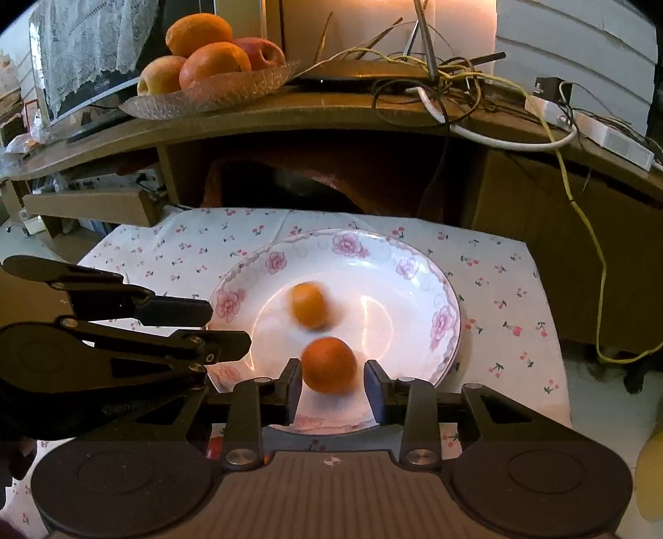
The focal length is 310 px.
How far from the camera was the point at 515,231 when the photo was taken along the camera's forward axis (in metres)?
0.303

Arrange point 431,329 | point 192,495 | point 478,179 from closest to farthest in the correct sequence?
point 192,495 → point 431,329 → point 478,179

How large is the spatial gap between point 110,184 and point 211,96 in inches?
11.25

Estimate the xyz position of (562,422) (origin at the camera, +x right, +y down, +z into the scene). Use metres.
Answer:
(0.164, 0.093, 0.160)

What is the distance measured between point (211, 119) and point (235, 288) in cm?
20.1

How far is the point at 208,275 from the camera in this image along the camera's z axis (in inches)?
11.71

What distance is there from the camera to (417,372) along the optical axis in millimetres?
188

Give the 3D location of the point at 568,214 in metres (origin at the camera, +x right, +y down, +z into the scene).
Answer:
(0.259, -0.085, 0.258)

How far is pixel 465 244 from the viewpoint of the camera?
0.302m

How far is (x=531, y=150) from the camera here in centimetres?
22.4

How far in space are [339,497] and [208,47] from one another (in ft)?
1.277

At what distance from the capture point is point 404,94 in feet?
1.007

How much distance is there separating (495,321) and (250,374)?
0.650ft

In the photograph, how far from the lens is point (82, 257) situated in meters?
0.588

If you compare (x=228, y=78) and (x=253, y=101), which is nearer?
(x=228, y=78)

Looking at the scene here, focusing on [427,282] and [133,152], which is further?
[133,152]

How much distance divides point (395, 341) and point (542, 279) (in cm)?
24.8

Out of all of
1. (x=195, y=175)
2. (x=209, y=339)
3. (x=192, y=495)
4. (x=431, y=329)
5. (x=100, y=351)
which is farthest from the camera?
(x=195, y=175)

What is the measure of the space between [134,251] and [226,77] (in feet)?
0.809

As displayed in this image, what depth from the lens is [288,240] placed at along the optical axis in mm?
272

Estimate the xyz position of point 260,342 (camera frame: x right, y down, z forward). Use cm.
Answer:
(-5.5, 3.8, 22.6)

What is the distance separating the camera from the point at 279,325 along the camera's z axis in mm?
238

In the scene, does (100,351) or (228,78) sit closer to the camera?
(100,351)
